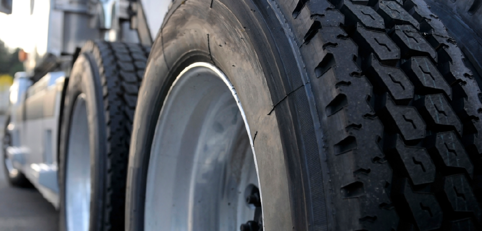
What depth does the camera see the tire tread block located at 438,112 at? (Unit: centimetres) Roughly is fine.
Approx. 63 centimetres.
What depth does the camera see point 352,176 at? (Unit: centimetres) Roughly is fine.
Approx. 57 centimetres.
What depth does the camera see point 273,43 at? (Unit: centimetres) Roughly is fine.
Approx. 64 centimetres.
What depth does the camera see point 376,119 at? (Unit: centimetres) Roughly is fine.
Approx. 59 centimetres.
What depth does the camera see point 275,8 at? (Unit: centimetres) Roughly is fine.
Approx. 66 centimetres.
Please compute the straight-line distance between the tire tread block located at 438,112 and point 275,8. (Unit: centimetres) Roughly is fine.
Approx. 18 centimetres.
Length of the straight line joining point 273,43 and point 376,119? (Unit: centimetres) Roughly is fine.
Approx. 12 centimetres.
